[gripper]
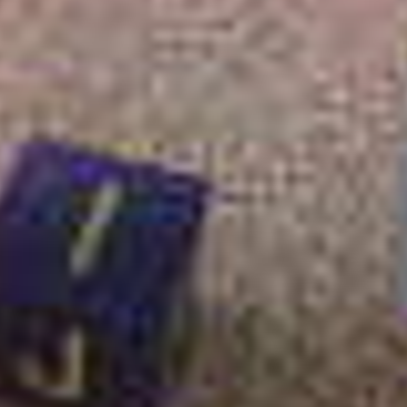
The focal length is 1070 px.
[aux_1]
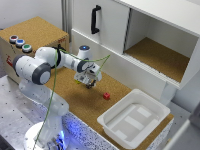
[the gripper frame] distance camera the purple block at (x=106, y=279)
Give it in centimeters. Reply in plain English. 16.1 cm, roughly.
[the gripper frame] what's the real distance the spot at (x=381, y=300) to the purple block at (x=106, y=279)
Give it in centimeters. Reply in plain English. About 7.8 cm apart.
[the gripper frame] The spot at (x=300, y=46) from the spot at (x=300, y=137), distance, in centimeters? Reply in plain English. About 3.3 cm.
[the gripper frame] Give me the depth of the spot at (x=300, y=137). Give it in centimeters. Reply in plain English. It's 24.9 cm away.
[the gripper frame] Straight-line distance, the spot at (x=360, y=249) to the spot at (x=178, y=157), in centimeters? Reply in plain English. That's roughly 4.6 cm.
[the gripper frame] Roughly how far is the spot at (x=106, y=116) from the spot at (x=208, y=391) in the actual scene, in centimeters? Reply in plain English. About 7.7 cm, straight-line.
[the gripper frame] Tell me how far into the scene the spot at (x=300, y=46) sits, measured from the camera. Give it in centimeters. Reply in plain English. Depth: 27.1 cm.
